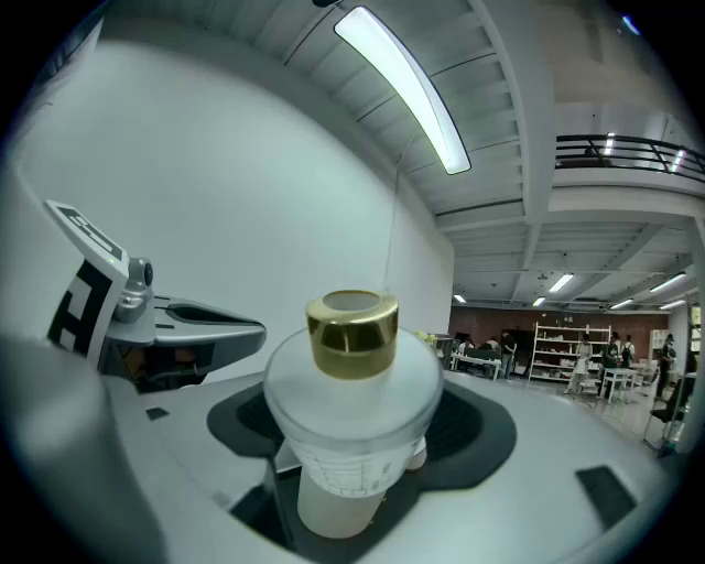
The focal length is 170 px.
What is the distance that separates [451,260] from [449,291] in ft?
1.758

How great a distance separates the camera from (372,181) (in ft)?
3.750

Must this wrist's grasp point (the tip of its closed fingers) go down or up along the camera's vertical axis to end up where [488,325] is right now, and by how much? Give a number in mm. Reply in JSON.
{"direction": "down", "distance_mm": 1500}

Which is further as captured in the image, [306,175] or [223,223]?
[306,175]

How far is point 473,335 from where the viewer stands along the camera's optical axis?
5311 millimetres

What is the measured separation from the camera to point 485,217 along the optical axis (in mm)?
1601

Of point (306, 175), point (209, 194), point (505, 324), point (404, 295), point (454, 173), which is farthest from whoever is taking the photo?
point (505, 324)

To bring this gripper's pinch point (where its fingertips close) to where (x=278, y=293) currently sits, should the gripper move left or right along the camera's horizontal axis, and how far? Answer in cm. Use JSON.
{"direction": "left", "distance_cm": 33.4}

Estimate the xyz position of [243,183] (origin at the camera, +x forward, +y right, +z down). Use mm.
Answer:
(559, -469, -419)

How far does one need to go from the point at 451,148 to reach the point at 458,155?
0.274 ft

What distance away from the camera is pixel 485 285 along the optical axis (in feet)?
14.178

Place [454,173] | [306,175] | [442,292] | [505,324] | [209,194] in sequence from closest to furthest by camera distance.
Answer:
[209,194]
[306,175]
[454,173]
[442,292]
[505,324]

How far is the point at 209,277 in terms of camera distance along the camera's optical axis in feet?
1.629

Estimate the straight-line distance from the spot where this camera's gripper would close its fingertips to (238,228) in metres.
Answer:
0.702

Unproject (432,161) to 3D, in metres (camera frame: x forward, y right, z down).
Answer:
(1.272, 0.722, -1.142)

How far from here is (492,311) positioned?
4973 millimetres

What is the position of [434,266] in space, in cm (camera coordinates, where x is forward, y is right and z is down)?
(201.3, 101.8, -21.7)

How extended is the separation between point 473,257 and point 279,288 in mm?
3507

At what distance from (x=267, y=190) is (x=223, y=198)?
196mm

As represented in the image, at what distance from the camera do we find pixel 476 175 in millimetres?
1254

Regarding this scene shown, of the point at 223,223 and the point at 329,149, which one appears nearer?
the point at 223,223

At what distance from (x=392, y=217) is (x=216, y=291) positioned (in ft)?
4.236

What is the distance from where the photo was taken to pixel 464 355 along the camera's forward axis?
165.54 inches

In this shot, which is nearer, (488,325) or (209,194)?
(209,194)

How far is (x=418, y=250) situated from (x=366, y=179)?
90.5 centimetres

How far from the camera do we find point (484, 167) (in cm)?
113.5

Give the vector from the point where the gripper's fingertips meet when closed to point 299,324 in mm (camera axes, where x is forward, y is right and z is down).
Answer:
(657, -265, 147)
